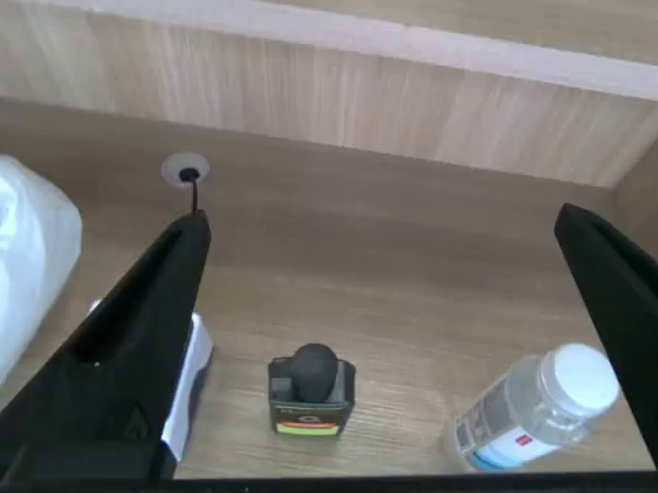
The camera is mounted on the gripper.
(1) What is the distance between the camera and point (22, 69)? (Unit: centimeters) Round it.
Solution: 56 centimeters
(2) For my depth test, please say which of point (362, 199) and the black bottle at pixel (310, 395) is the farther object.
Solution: point (362, 199)
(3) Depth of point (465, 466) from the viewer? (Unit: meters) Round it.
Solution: 0.37 meters
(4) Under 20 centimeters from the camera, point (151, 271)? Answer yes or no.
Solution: yes
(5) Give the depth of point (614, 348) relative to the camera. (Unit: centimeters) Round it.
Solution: 9 centimeters
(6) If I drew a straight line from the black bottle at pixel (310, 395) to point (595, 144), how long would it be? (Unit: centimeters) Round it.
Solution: 49 centimeters
